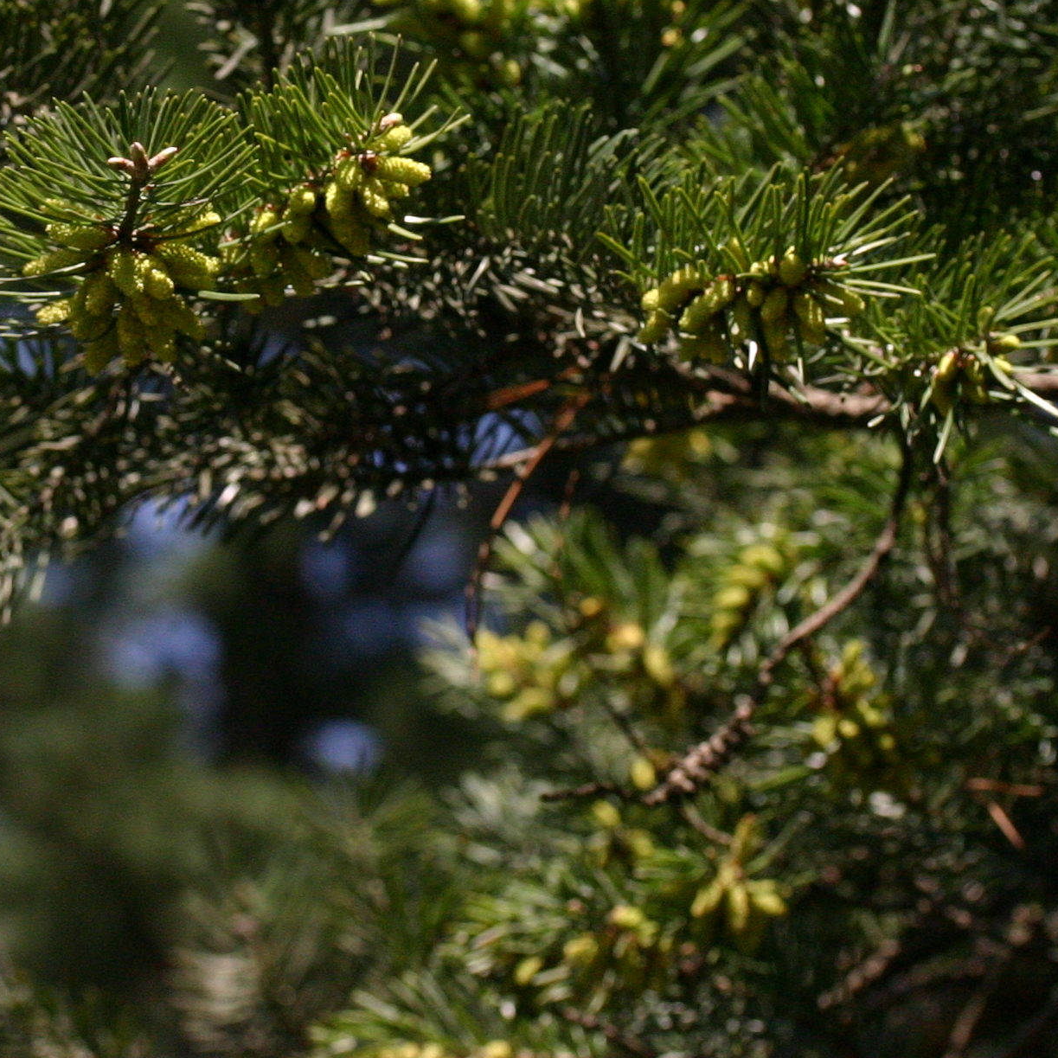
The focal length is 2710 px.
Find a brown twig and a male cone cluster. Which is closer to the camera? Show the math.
Brown twig: pixel (1032, 381), depth ≈ 53.8 cm
Male cone cluster: pixel (745, 307), depth ≈ 47.8 cm
Compare the depths: 47.8 < 53.8
Answer: male cone cluster
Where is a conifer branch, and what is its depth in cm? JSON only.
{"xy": [779, 652], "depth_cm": 58.0}
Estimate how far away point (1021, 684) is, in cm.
63.2
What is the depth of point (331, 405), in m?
0.573
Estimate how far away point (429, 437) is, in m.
0.575
